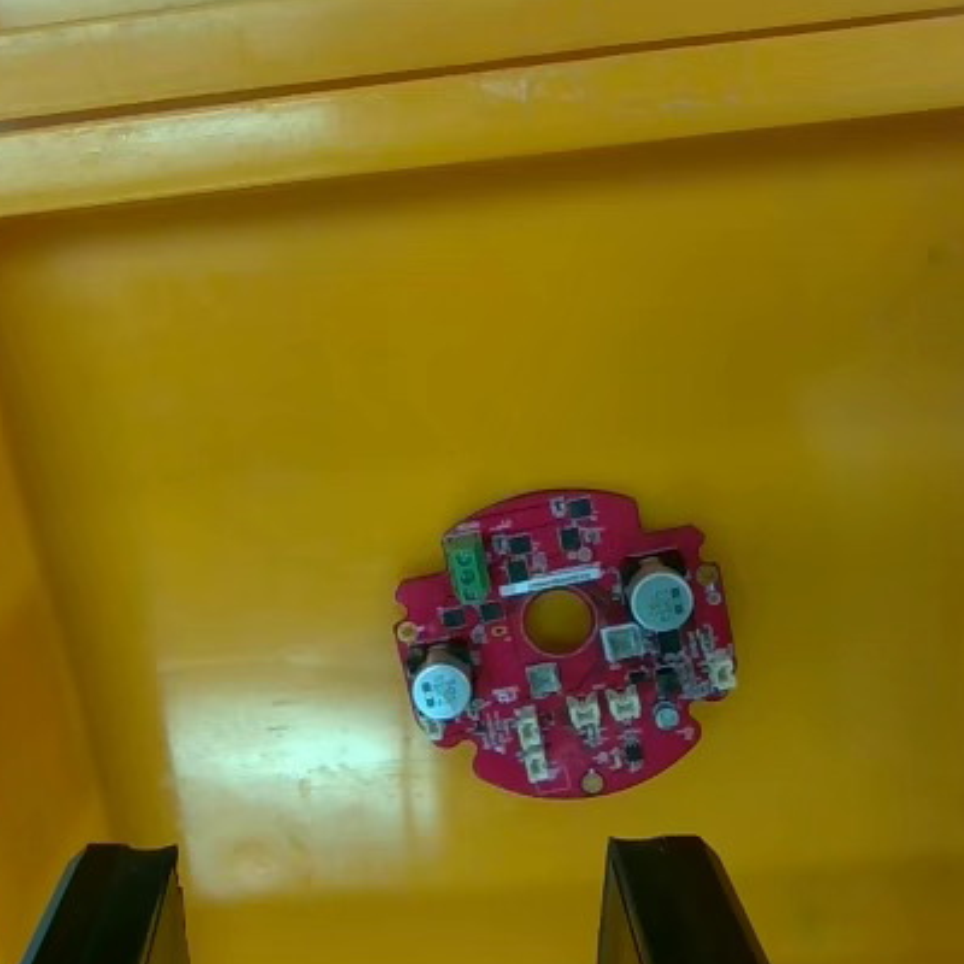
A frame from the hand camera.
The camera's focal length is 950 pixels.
<question>What's the round red circuit board's width (cm)? Round it.</question>
<answer>Looks like 9 cm.</answer>
<question>what's the real distance the round red circuit board at pixel (x=557, y=647) to the glossy yellow bin at pixel (x=401, y=116)
Report lengths in cm. Round it.</question>
<answer>About 16 cm apart.</answer>
<question>Depth comparison between the glossy yellow bin and the round red circuit board: which is farther?</question>
<answer>My answer is the round red circuit board.</answer>
